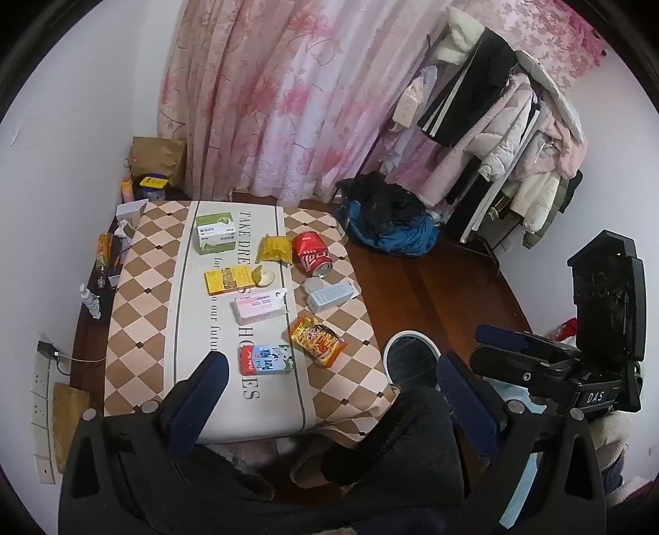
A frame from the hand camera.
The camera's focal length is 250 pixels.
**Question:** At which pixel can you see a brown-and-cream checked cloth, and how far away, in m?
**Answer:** x=135, y=312, 0.380 meters

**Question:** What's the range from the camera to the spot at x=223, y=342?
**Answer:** Around 0.426 meters

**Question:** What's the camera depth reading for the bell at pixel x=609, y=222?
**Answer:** Not in this picture

